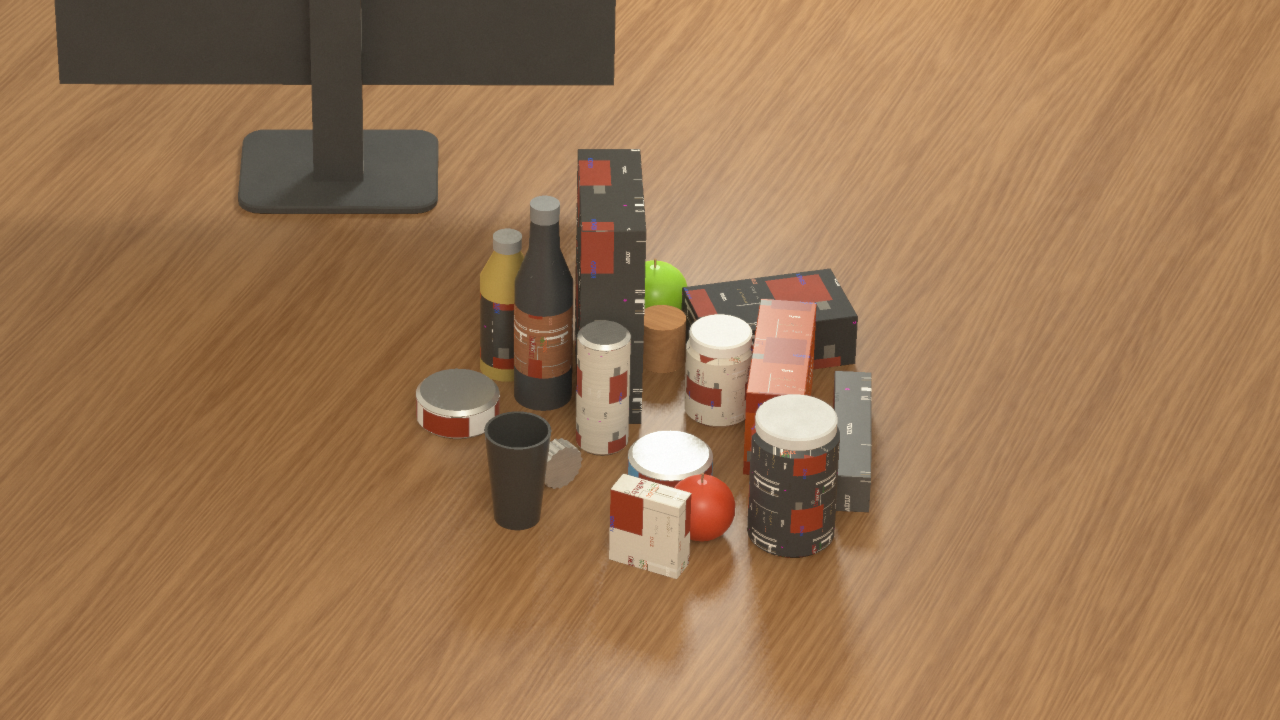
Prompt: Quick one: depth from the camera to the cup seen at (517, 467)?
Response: Roughly 4.16 m.

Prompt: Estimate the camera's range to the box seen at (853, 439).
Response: Somewhere near 4.28 m.

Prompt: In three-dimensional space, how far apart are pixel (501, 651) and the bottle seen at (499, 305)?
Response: About 0.47 m apart.

